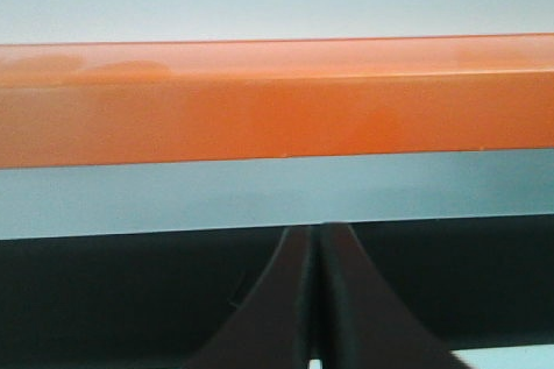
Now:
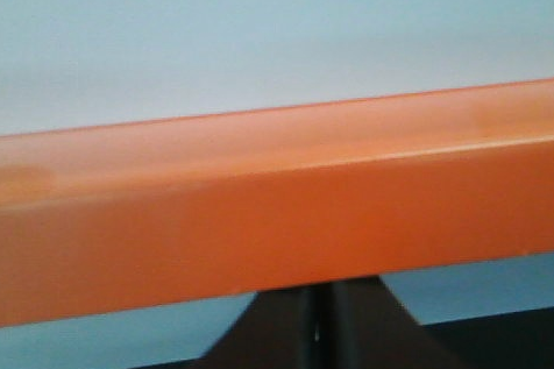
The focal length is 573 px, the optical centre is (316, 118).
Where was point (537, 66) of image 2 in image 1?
[514, 1]
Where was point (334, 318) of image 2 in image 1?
on the gripper
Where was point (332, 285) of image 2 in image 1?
on the gripper
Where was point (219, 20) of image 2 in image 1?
out of view
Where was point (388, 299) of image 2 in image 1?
on the gripper
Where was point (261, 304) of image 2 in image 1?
on the gripper
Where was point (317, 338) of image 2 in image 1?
on the gripper
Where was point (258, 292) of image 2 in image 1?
on the gripper
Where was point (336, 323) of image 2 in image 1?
on the gripper
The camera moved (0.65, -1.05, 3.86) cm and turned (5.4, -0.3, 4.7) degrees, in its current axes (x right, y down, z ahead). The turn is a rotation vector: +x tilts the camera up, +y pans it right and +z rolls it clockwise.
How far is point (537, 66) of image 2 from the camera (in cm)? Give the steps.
Same point in image 1: (514, 1)
Lens distortion: small
With the camera's turn undone = (514, 1) rotated by (-5.4, 0.3, -4.7) degrees = (506, 41)
Disparity in x = 506 − 537 = -31 px
Pixels from centre = 506 − 316 = 190 px
Depth = (focal length × move right − pixels from centre × move ahead) / disparity = (573 × 0.65 − 190 × 3.86) / (-31) = (372.45 − 733.4) / (-31) = -360.95 / (-31) = 11.6 cm
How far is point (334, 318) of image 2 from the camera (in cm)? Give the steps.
Same point in image 1: it moves with the camera, so can't triangulate
Depth by eye ≈ 8.4 cm
